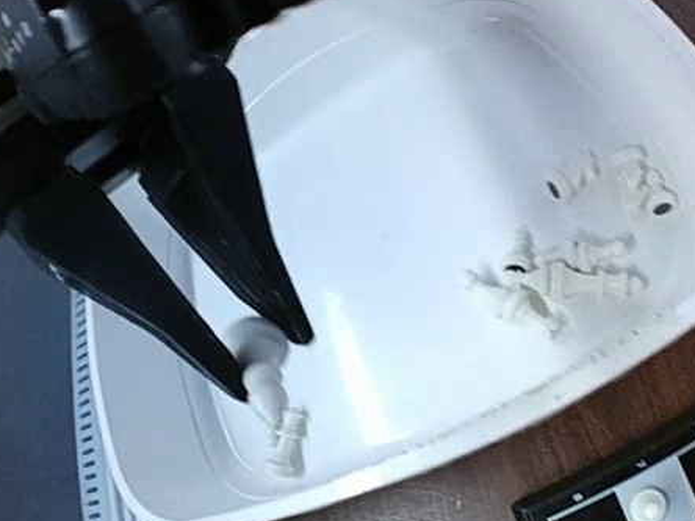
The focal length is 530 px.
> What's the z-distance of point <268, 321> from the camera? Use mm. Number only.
148
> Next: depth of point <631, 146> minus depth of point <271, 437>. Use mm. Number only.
-46
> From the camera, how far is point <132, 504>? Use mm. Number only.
246
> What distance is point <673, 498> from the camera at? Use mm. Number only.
184
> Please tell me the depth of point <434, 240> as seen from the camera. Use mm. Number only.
298
